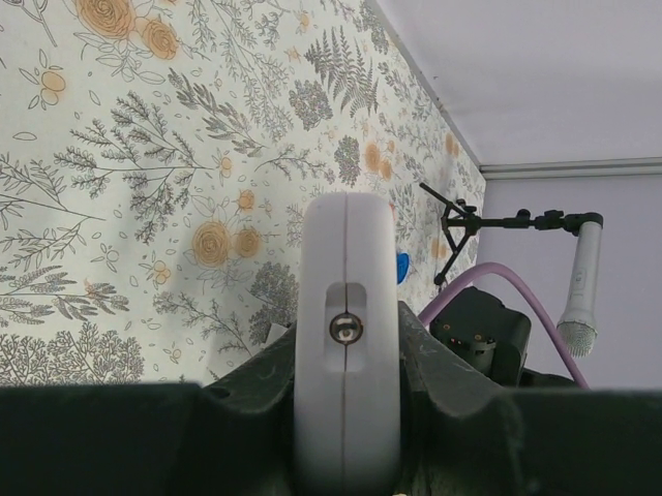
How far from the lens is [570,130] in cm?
81.9

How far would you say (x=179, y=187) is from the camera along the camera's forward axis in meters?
0.359

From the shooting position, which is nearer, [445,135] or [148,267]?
[148,267]

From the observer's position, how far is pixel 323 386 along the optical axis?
0.075 meters

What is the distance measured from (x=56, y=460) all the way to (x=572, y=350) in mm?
610

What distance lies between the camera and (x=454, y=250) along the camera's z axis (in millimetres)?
773

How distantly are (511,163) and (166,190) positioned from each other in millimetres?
867

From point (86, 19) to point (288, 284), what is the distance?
27.6 cm

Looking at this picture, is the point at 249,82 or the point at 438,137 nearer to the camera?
the point at 249,82

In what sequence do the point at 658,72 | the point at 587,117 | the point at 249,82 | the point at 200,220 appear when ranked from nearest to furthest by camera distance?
the point at 200,220 → the point at 249,82 → the point at 658,72 → the point at 587,117

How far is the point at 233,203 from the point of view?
404 millimetres

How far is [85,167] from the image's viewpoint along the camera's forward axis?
302 mm

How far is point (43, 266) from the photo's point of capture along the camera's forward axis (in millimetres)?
284

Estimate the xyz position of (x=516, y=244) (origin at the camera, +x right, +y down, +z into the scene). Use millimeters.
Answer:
(424, -8, 981)

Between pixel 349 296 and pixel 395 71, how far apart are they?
63.1cm

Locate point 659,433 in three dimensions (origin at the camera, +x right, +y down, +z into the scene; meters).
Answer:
(0.024, 0.013, 0.030)

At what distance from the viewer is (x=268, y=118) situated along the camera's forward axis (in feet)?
1.433

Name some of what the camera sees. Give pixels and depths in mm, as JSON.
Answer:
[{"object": "remote", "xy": [347, 310], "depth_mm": 80}]
